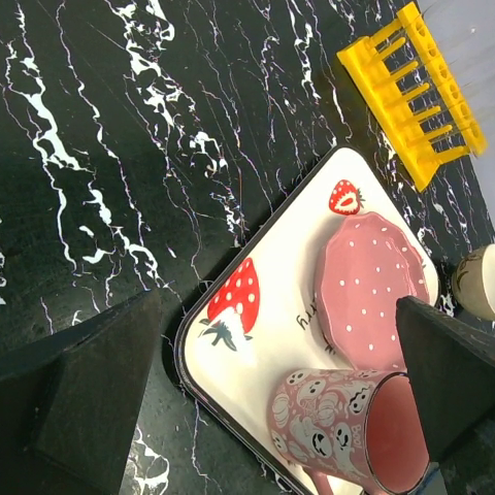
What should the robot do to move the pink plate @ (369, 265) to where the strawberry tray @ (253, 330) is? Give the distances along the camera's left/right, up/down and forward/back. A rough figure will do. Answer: Left 13 cm, down 6 cm and back 11 cm
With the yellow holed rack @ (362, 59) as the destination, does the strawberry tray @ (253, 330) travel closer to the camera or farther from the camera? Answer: Farther
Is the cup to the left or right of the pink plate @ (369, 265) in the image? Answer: Right
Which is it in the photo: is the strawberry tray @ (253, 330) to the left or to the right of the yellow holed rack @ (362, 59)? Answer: Left
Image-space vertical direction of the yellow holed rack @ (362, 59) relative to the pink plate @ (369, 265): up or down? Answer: Up
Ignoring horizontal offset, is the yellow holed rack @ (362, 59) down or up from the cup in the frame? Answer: Up
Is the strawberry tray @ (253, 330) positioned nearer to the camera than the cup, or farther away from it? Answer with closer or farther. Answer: Closer
